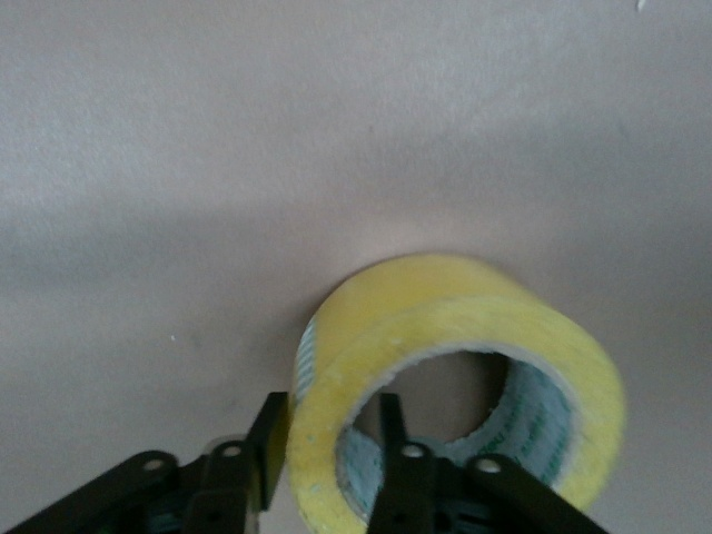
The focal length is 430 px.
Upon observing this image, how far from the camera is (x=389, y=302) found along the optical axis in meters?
0.135

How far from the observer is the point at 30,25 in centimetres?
13.9

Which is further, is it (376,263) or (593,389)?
(376,263)

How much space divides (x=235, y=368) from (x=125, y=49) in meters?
0.121

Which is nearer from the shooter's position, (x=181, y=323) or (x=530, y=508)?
(x=530, y=508)

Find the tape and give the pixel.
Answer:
(446,357)

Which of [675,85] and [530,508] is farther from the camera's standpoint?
[675,85]

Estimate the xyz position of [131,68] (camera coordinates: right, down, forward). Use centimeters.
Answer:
(-7.7, -6.9, 14.4)

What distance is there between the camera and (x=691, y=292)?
7.38 inches

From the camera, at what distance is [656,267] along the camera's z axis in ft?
0.600

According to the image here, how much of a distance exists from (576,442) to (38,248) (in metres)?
0.200

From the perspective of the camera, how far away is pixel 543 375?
154 millimetres

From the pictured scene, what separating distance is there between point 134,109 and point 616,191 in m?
0.185

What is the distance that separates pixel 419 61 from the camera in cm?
15.3

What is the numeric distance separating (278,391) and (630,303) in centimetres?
15.5

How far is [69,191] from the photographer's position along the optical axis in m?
0.152

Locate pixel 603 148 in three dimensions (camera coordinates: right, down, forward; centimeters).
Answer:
(9.6, -4.8, 16.8)

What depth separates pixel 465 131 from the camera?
0.161m
